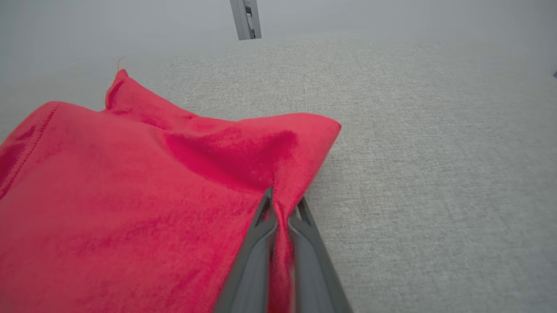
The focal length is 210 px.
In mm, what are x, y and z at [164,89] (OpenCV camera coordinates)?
(-122, -90, 228)

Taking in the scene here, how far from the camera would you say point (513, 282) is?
0.10 metres

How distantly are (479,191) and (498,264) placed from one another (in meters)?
0.04

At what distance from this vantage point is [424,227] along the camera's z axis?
11.9 cm

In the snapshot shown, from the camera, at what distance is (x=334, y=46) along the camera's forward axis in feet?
0.91

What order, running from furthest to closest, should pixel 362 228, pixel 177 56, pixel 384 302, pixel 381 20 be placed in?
pixel 381 20 > pixel 177 56 > pixel 362 228 > pixel 384 302

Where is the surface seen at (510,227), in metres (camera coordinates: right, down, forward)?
(0.131, 0.031, 0.114)

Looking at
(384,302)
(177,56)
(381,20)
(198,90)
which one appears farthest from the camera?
(381,20)

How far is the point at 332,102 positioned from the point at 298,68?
0.247ft

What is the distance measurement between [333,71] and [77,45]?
779mm

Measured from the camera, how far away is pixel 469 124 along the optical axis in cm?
16.4

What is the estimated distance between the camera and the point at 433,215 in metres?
0.12

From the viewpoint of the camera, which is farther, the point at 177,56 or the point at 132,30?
the point at 132,30

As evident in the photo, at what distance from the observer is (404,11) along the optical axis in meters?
0.52

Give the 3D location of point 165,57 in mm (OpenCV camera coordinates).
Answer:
(-160, -165, 301)

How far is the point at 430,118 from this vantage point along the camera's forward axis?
170mm

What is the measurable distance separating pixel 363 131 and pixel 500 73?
18.8 cm

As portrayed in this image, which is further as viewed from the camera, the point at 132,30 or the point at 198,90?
the point at 132,30

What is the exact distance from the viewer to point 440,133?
160mm

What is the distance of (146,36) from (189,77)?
0.51 m

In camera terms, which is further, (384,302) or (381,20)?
(381,20)

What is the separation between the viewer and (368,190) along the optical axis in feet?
0.44

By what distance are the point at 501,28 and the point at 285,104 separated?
2.345 ft
